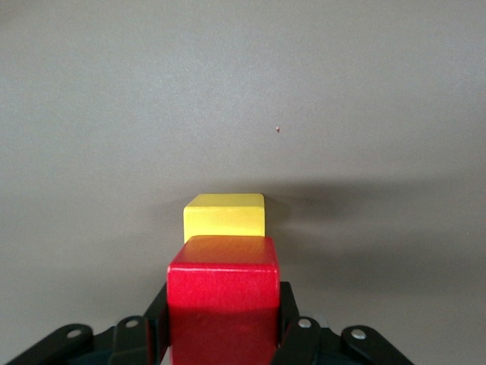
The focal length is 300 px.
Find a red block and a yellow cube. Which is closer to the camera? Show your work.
Red block: at (224, 297), depth ≈ 12.6 cm
Yellow cube: at (224, 216), depth ≈ 16.7 cm
Depths: 12.6 < 16.7
Answer: red block
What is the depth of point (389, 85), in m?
0.20
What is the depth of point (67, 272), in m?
0.24
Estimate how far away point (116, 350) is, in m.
0.09
